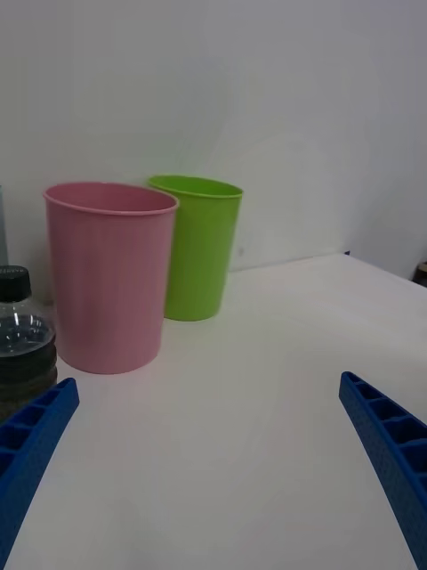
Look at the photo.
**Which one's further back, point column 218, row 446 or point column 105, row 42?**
point column 105, row 42

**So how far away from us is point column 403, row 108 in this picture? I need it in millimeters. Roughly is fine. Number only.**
916

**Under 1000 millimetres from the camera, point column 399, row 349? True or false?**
True.

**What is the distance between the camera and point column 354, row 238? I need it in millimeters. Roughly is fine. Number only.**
1041

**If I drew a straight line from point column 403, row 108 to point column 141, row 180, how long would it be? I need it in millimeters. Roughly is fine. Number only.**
760

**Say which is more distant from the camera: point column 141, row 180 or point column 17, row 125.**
point column 141, row 180

